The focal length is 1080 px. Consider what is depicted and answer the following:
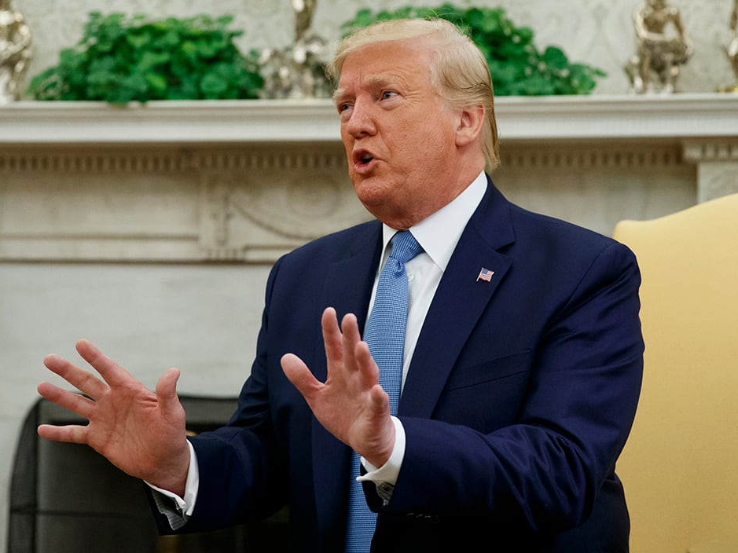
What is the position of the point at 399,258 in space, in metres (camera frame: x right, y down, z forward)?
(0.05, -0.03, 1.62)

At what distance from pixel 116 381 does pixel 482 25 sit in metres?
2.11

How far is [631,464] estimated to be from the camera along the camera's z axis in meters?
1.83

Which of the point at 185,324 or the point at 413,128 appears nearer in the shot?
the point at 413,128

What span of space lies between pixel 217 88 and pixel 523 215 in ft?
6.10

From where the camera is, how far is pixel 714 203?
1.93 m

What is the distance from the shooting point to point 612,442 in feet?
4.51

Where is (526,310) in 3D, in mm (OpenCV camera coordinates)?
(218, 47, 1487)

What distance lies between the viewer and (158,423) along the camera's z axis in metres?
1.38

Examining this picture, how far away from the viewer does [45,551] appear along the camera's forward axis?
11.8 feet

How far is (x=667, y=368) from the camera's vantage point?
1.83m

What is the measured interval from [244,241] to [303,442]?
2.04 metres

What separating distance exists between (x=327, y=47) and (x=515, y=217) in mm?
1928

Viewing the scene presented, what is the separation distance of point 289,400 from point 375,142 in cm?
40

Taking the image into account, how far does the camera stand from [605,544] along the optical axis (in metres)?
1.46

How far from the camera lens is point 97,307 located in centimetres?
369

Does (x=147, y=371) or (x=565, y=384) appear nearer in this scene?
(x=565, y=384)

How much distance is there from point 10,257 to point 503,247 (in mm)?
2555

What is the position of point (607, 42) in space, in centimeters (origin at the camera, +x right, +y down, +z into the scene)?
(77, -76, 347)

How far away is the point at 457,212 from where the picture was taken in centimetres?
163
